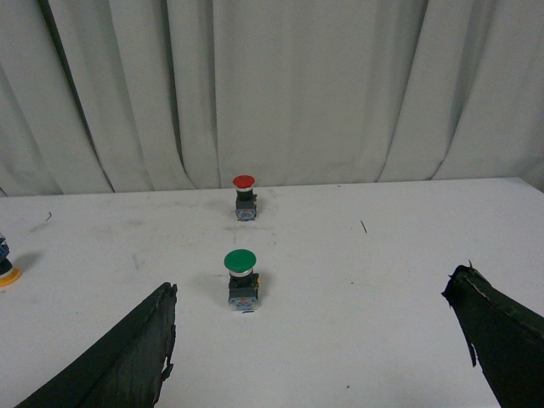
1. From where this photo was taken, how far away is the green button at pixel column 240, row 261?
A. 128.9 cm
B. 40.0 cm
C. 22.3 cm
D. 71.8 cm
B. 40.0 cm
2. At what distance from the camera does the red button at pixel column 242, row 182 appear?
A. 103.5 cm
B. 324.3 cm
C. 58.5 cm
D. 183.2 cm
C. 58.5 cm
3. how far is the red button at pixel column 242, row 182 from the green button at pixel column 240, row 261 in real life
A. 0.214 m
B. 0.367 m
A. 0.214 m
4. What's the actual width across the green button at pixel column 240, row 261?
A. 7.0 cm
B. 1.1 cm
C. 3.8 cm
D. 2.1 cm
C. 3.8 cm
